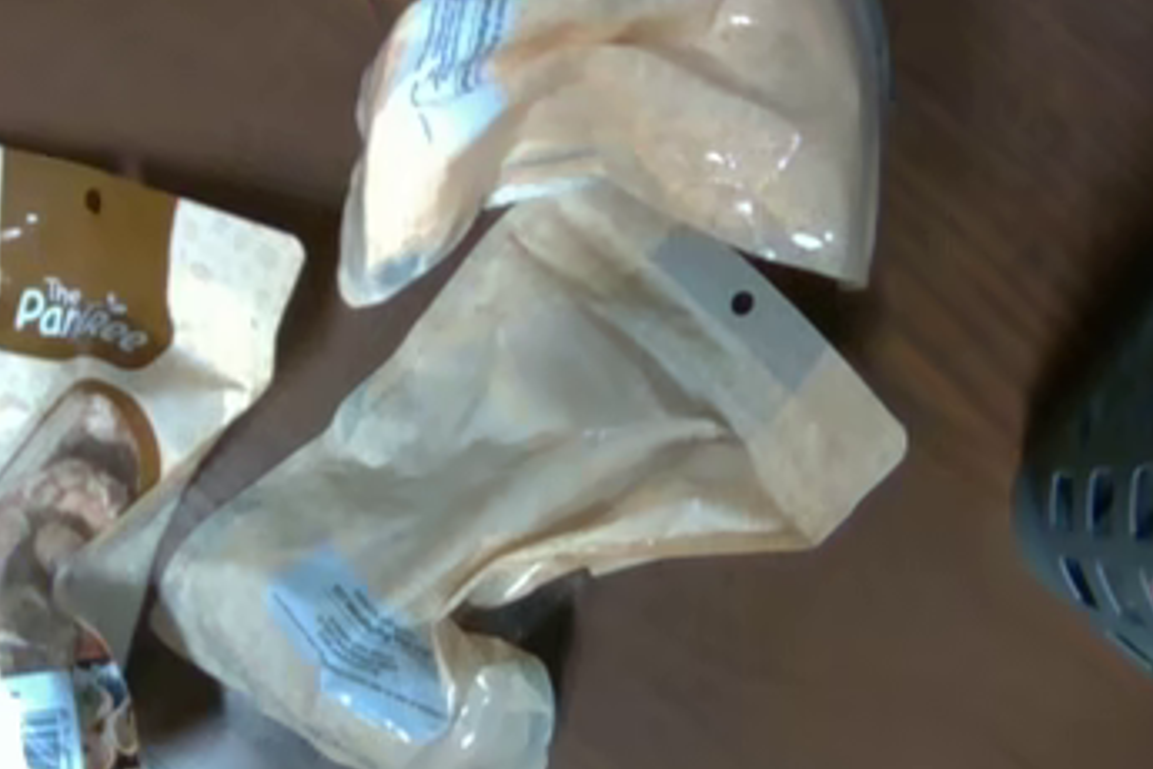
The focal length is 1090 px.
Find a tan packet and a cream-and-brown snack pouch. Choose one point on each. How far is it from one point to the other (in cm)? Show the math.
Tan packet: at (609, 419), depth ≈ 33.4 cm
Cream-and-brown snack pouch: at (75, 309), depth ≈ 35.9 cm
Difference in the image plane ≈ 17.7 cm
Depth difference = 35.9 − 33.4 = 2.5 cm
Distance = √(difference in the image plane² + depth difference²) = √(17.7² + 2.5²) = 17.9 cm
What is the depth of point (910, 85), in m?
0.375
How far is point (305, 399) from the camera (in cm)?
37.2
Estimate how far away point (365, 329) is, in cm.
37.2
